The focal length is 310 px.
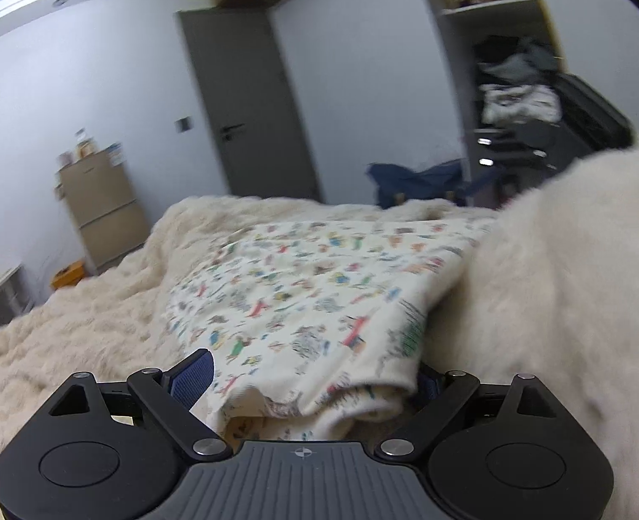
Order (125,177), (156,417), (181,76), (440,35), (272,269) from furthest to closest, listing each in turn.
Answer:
(181,76) > (125,177) > (440,35) > (272,269) > (156,417)

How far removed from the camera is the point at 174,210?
2.877 feet

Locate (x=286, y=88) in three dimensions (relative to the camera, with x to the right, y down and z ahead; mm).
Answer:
(-262, -1454, 2403)

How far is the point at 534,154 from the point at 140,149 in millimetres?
2218

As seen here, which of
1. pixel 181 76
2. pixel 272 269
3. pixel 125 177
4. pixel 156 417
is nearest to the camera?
pixel 156 417

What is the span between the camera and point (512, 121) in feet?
3.410

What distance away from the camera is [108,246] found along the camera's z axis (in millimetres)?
1472

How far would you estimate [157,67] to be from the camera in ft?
5.752

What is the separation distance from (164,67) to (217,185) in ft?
3.353

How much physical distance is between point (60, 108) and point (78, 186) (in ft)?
2.502

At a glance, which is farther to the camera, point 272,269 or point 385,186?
point 385,186

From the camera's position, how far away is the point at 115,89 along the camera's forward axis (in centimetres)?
160.8

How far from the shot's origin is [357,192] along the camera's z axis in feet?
8.220

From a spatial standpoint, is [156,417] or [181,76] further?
[181,76]

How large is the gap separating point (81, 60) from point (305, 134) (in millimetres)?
1949

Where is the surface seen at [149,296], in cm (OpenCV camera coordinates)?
(-42.5, 8.5, 71.0)

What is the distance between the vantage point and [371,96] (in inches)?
77.45

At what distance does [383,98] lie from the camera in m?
1.915

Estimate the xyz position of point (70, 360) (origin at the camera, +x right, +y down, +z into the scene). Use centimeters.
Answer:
(-51.8, 20.1, 48.6)

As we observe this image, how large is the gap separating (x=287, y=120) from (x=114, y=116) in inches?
54.55

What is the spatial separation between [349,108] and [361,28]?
63.7cm

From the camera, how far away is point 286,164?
2538mm

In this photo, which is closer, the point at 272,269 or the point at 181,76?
the point at 272,269
